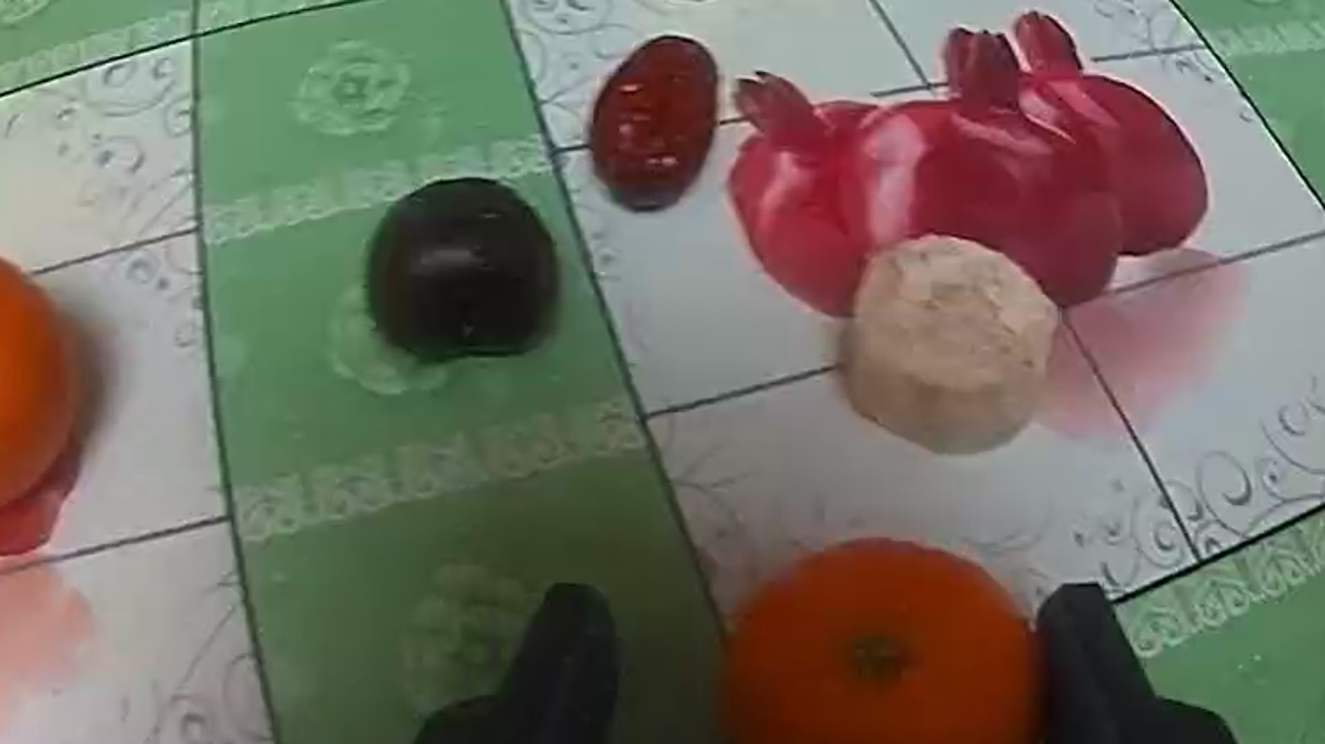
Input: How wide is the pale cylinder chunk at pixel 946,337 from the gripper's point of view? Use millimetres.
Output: Approximately 27 millimetres
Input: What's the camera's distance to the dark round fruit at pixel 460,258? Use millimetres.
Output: Approximately 131 millimetres
